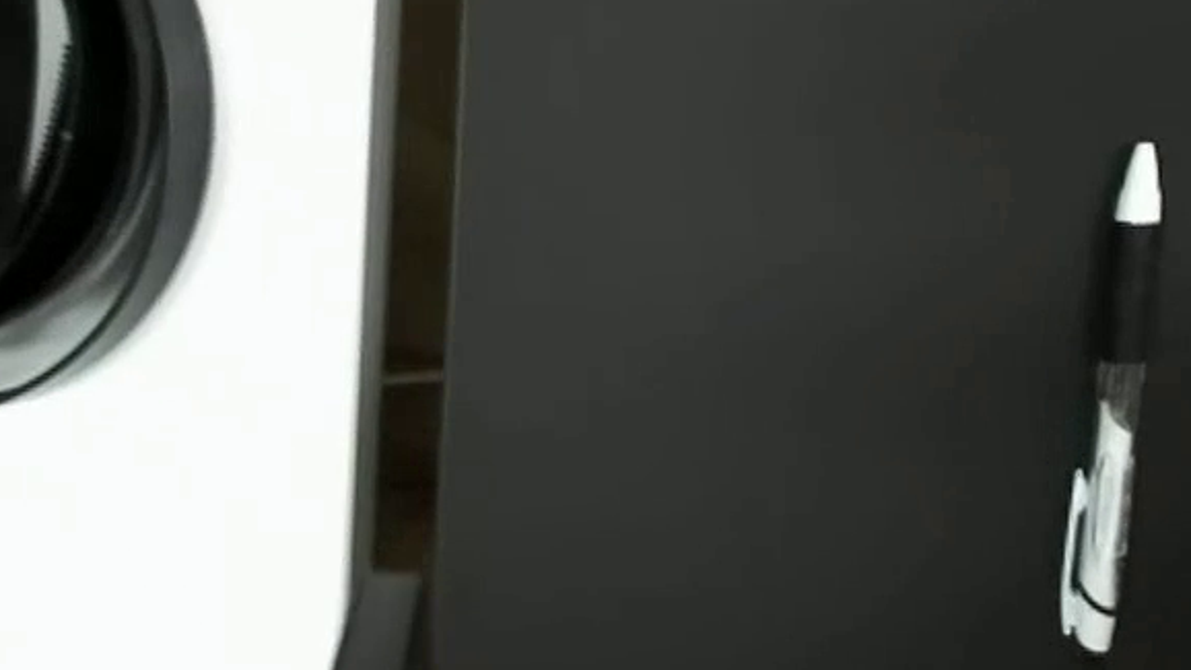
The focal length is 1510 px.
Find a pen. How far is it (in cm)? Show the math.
Pixel: (1099, 493)
Opposite edges: (1081, 646), (1149, 143)
Apparent size = √((1149 − 1081)² + (646 − 143)²) = 508 px
Physical size ≈ 13.0 cm
Depth = focal length × physical size ÷ apparent size = 1510 × 13.0 ÷ 508 = 38.6 cm
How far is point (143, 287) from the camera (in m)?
0.460
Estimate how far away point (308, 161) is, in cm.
45.3
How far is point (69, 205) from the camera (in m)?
0.442
